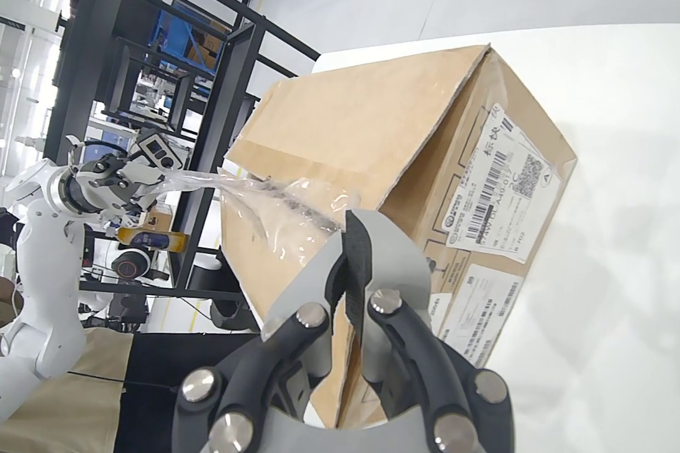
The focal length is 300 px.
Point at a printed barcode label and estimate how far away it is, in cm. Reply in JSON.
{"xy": [476, 229], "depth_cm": 19.2}
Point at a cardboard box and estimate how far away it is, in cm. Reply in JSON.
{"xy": [440, 140], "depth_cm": 16.1}
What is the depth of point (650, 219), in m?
0.207
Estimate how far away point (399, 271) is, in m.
0.094
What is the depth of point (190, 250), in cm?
81.4
